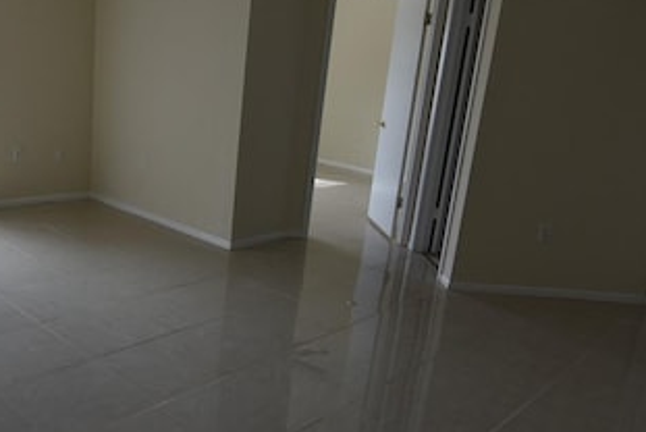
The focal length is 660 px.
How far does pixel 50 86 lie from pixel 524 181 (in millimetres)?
3904

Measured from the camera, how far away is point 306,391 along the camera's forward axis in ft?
9.91

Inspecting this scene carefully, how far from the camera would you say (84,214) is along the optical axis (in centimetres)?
555

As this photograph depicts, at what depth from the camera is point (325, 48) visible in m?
5.27

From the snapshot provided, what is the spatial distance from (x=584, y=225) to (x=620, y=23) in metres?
1.27

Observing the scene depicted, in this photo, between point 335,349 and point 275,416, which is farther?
point 335,349

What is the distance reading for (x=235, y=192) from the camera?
495 centimetres

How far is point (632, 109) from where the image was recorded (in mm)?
4610

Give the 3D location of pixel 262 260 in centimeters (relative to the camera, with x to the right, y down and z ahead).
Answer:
(-46, 33, 488)

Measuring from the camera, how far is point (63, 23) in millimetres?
5537

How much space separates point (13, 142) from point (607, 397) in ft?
15.4

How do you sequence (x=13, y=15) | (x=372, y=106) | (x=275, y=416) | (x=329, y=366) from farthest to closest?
(x=372, y=106) → (x=13, y=15) → (x=329, y=366) → (x=275, y=416)

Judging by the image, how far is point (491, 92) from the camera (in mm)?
4497

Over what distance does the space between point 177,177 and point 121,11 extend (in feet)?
5.22

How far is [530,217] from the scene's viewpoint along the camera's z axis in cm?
474

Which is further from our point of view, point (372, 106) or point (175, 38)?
point (372, 106)

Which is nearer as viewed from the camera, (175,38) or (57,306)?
(57,306)

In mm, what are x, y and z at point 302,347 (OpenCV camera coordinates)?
(-123, 688, 3479)

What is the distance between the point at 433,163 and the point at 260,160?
1365 millimetres

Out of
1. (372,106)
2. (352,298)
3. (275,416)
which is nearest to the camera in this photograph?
(275,416)

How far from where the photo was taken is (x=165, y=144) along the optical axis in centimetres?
538

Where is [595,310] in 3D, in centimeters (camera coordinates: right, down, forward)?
(171, 62, 473)

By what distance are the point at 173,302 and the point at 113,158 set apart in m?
2.50
